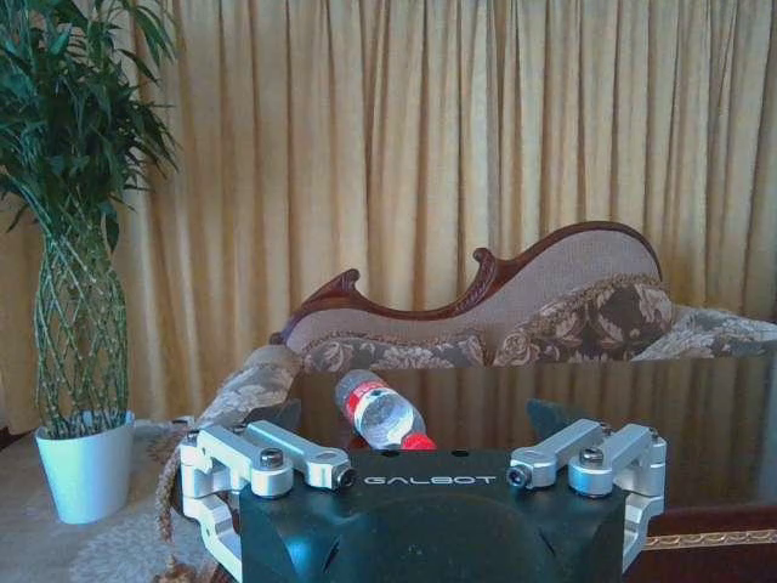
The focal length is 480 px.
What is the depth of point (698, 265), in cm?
264.8
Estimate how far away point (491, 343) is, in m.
1.893
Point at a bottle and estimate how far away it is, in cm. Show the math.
Pixel: (383, 417)
Edges: (363, 438), (404, 397)
Size in the image = √((404 − 363)² + (438 − 397)²) = 58 px
Physical size ≈ 6.8 cm
Depth = focal length × physical size ÷ size in the image = 480 × 6.8 ÷ 58 = 56.3 cm
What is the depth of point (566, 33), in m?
2.494
